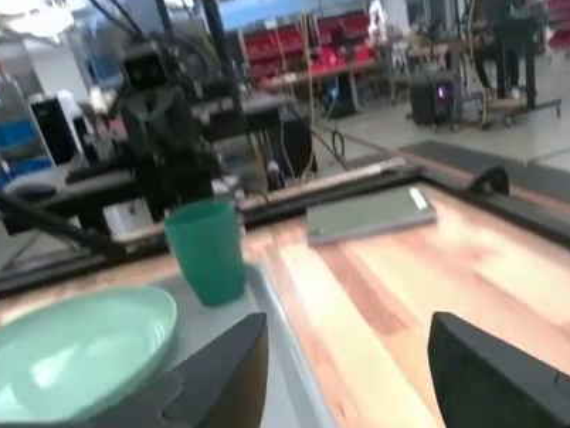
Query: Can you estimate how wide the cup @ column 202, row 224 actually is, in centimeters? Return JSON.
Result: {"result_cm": 6.9}
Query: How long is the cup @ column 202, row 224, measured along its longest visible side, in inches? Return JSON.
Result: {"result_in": 5.0}
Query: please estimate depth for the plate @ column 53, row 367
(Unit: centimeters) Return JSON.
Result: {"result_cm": 47.1}
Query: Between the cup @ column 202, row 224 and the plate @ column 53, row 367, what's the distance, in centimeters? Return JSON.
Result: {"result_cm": 21.3}
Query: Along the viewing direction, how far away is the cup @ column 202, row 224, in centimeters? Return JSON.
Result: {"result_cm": 48.0}
